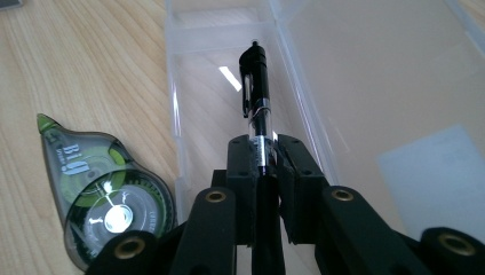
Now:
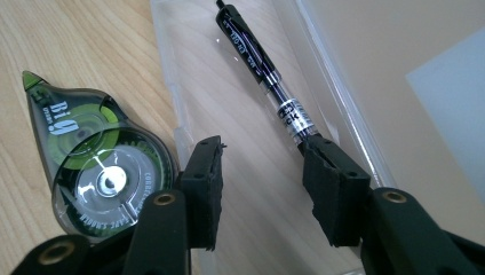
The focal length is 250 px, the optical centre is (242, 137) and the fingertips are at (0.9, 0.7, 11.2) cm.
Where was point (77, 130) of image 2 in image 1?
[87, 171]
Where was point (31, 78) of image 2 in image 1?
[45, 120]
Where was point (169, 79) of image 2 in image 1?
[177, 127]
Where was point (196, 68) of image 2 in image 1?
[200, 118]
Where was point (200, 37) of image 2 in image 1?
[205, 88]
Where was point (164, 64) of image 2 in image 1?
[172, 111]
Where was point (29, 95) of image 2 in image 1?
[43, 137]
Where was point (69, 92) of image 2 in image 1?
[80, 134]
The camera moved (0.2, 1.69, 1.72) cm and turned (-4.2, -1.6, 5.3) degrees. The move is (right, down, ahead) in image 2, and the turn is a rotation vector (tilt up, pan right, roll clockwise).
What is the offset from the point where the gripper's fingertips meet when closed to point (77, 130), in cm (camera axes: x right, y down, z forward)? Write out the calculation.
Match in image 1: (87, 171)
Lens distortion: small
With the camera's turn undone = (87, 171) rotated by (4.2, 1.6, -5.3) degrees = (101, 166)
Shift in y = 166 - 130 = 36 px
Pixels from centre = 166 - 137 = 29 px
Depth = (focal length * move down - pixels from centre * move ahead) / shift = (250 * 1.69 - 29 * 1.72) / 36 = (422.5 - 49.88) / 36 = 372.62 / 36 = 10.4 cm
Right of the camera = (x - centre x) * depth / focal length = (77 - 242) * 10.4 / 250 = -6.9 cm
Down from the camera = (y - centre y) * depth / focal length = (130 - 137) * 10.4 / 250 = -0.3 cm
Offset = (right, down, depth) - fingertips = (-6.9, -0.3, 10.4) - (0.9, 0.7, 11.2) = (-7.8, -1.0, -0.8) cm
Between the fingers? no
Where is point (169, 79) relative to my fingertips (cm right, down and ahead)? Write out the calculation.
Match in image 1: (177, 127)
Lens distortion: small
With the camera's turn undone = (177, 127) rotated by (4.2, 1.6, -5.3) degrees = (183, 114)
Shift in y = 114 - 79 = 35 px
Pixels from centre = 114 - 137 = -23 px
Depth = (focal length * move down - pixels from centre * move ahead) / shift = (250 * 1.69 - (-23) * 1.72) / 35 = (422.5 - (-39.56)) / 35 = 462.06 / 35 = 13.2 cm
Right of the camera = (x - centre x) * depth / focal length = (169 - 242) * 13.2 / 250 = -3.9 cm
Down from the camera = (y - centre y) * depth / focal length = (79 - 137) * 13.2 / 250 = -3.1 cm
Offset = (right, down, depth) - fingertips = (-3.9, -3.1, 13.2) - (0.9, 0.7, 11.2) = (-4.8, -3.8, 2.0) cm
Between the fingers? no
